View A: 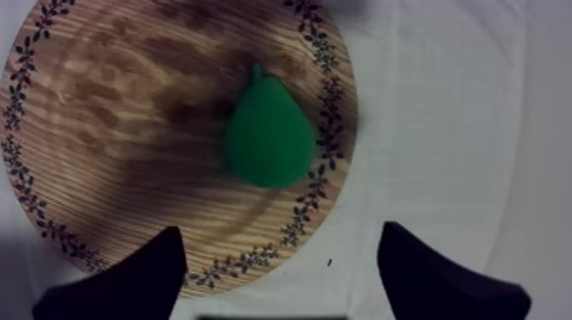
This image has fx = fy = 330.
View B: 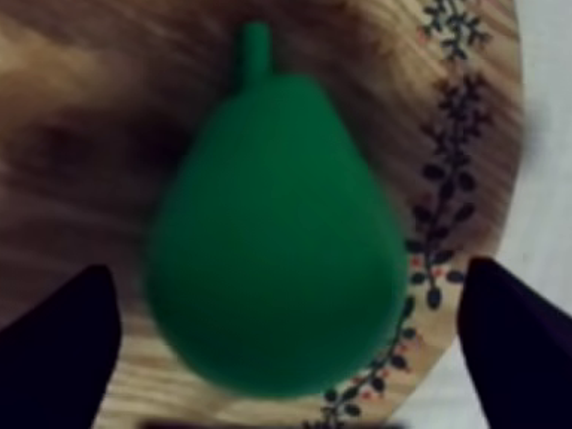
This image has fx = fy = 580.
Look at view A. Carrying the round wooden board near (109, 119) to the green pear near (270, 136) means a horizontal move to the right in the frame.
